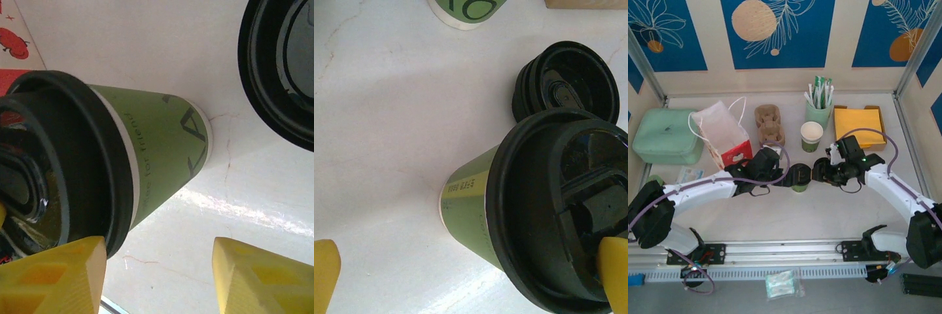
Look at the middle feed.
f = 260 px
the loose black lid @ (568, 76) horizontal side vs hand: right
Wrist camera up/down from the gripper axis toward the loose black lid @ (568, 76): up
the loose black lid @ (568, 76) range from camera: 23.6 centimeters
